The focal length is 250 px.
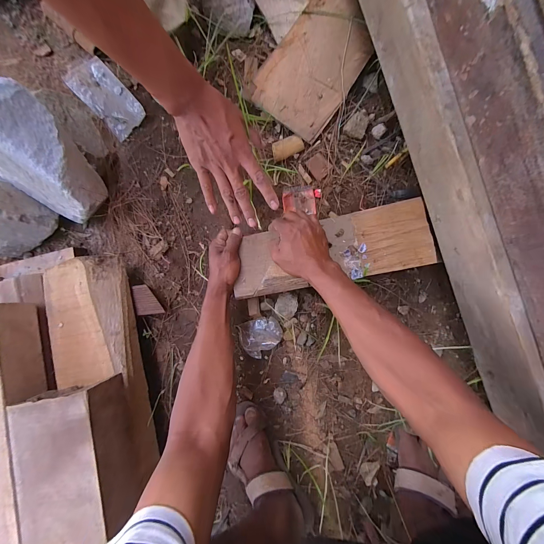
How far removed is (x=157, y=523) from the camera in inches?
8.88

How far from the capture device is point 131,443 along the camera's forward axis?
44.4cm

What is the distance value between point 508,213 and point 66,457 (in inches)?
27.99

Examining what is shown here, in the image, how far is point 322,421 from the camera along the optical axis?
0.535 m

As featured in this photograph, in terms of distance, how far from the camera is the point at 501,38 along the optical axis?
10.96 inches

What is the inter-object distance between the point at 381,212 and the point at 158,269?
0.489m

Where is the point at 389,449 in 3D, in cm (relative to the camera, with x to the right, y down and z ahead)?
(23.5, 35.7, 50.9)

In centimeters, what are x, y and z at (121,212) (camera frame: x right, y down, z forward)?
(-33.8, -13.2, 56.7)

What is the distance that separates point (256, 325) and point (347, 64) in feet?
1.926

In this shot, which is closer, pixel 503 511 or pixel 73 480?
pixel 503 511

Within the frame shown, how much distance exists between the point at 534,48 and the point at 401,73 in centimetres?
19.0

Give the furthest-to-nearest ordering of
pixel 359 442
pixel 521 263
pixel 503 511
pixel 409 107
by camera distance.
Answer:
1. pixel 359 442
2. pixel 409 107
3. pixel 521 263
4. pixel 503 511

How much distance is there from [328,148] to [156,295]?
51.8 centimetres

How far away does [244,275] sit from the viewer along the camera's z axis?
1.608ft

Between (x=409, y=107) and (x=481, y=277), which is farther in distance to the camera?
(x=409, y=107)

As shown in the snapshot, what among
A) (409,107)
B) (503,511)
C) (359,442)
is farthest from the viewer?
(359,442)

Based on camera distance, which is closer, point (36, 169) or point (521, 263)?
point (521, 263)

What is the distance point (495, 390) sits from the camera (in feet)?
1.312

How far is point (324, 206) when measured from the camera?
1.838ft

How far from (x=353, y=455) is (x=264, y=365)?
0.250 metres

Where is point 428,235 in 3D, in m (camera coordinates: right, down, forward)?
(0.272, -0.063, 0.442)

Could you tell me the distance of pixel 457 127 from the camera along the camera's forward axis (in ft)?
1.144

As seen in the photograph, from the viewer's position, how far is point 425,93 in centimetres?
37.4
